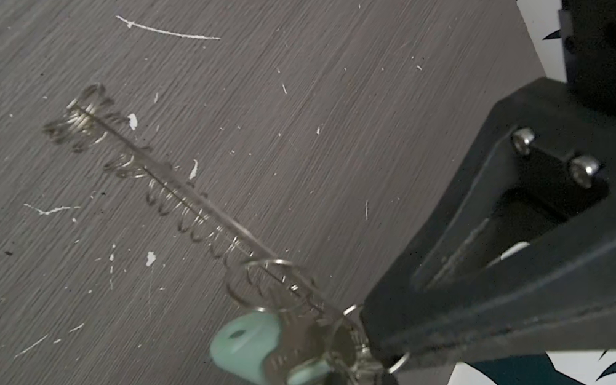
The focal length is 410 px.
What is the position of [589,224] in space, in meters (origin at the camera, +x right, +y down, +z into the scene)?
(0.060, 0.006, 0.081)

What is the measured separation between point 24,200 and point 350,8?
0.330m

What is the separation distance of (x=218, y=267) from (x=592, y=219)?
0.353m

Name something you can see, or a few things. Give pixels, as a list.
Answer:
- pale oval tag (247, 345)
- silver key (304, 362)

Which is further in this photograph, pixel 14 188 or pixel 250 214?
pixel 250 214

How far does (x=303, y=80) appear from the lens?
1.373 feet

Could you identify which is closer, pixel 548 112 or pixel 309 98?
pixel 548 112

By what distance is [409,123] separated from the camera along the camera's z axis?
518 millimetres

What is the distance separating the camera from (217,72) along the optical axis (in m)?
0.369

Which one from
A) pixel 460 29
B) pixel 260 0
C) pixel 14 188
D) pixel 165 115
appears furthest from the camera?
pixel 460 29

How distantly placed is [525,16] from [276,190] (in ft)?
2.033

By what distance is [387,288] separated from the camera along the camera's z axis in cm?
10.8

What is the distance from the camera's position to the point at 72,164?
323mm

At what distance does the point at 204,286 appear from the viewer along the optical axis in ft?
1.298

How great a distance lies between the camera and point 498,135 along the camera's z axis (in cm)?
11.5

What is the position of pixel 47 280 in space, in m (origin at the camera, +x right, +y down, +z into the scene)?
(-0.181, 0.056, 0.327)

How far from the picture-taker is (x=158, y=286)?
37.2 centimetres

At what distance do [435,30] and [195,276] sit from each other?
1.320 ft
